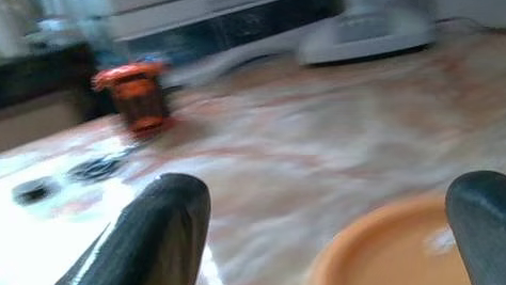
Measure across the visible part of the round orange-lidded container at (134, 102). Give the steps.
Real size ≈ 10.3 cm
Endpoints: (127, 64), (142, 138)
Size in the image = √((142 - 127)² + (138 - 64)²) = 76 px
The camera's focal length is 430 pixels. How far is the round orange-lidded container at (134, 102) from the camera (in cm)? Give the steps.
Distance = focal length × real size / size in the image = 430 × 10.3 / 76 = 58.3 cm
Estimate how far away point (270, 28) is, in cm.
103.8
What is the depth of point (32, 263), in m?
0.357
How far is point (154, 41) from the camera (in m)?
0.949
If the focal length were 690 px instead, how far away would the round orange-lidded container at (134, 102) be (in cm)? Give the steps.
Distance = focal length × real size / size in the image = 690 × 10.3 / 76 = 93.5 cm
